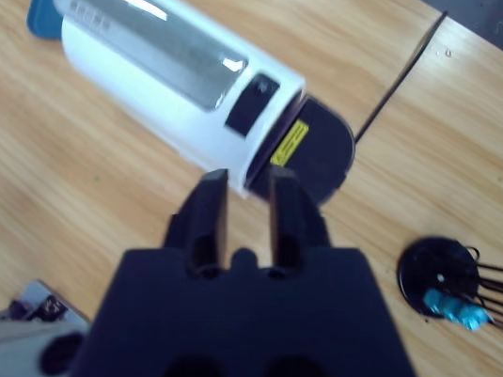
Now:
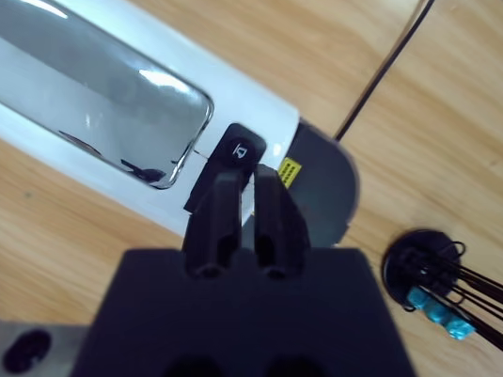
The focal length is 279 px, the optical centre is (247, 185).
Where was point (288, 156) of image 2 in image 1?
[298, 118]
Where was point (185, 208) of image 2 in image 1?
[225, 125]
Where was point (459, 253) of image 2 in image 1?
[474, 259]
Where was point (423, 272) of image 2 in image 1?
[440, 277]
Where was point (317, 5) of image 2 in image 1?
[333, 49]
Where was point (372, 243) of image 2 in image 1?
[387, 246]
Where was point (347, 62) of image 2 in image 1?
[357, 90]
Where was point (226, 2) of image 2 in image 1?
[263, 47]
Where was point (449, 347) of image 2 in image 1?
[476, 370]
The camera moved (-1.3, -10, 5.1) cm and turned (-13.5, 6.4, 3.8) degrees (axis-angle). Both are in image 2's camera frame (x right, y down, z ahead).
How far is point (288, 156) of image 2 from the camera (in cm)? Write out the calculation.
Same point in image 1: (298, 118)
Lens distortion: small
With the camera's turn undone = (298, 118) rotated by (13.5, -6.4, -3.8) degrees = (262, 42)
Parallax in y = 42 - 156 = -114 px
Pixels from centre = 42 - 185 = -143 px
Depth = (focal length · move down - pixels from centre · move ahead) / parallax = (279 · (-10) - (-143) · 5.1) / (-114) = (-2790 - (-729.3)) / (-114) = -2060.7 / (-114) = 18.1 cm
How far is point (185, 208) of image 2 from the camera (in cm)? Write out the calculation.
Same point in image 1: (225, 125)
Lens distortion: small
With the camera's turn undone = (225, 125) rotated by (13.5, -6.4, -3.8) degrees = (183, 52)
Parallax in y = 52 - 208 = -156 px
Pixels from centre = 52 - 185 = -133 px
Depth = (focal length · move down - pixels from centre · move ahead) / parallax = (279 · (-10) - (-133) · 5.1) / (-156) = (-2790 - (-678.3)) / (-156) = -2111.7 / (-156) = 13.5 cm
